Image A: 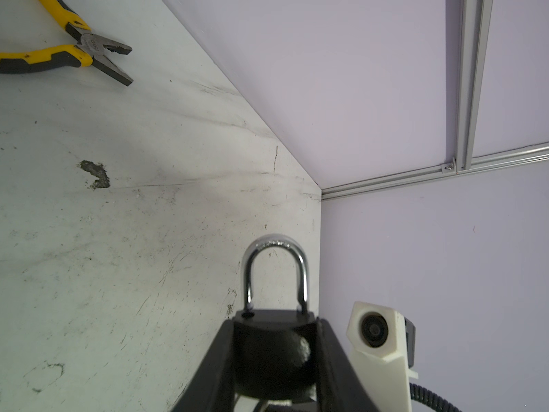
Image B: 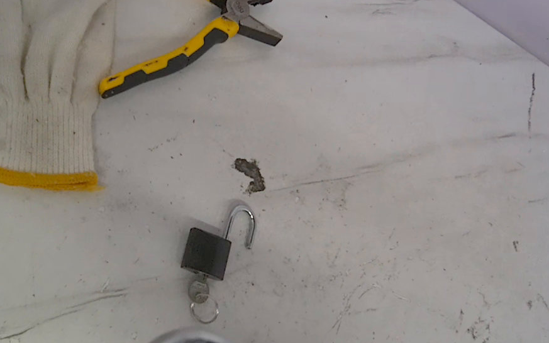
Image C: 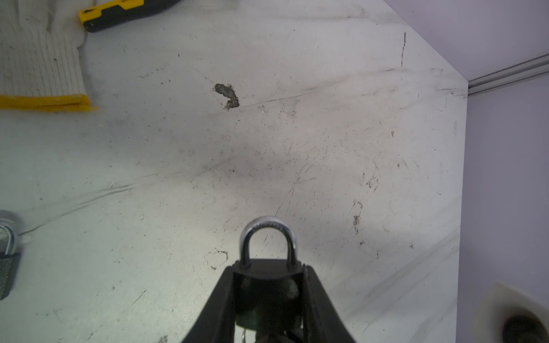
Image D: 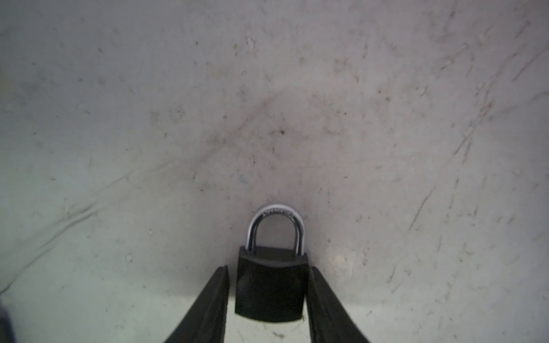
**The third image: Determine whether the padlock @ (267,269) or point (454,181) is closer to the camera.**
The padlock @ (267,269)

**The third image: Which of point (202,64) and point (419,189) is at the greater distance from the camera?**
Point (419,189)

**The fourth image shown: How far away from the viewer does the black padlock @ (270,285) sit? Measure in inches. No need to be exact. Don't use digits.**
Three inches

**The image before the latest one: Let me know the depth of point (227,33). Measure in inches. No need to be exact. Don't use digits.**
Nine inches

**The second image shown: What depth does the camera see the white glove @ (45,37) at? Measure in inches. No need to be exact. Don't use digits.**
Ten inches

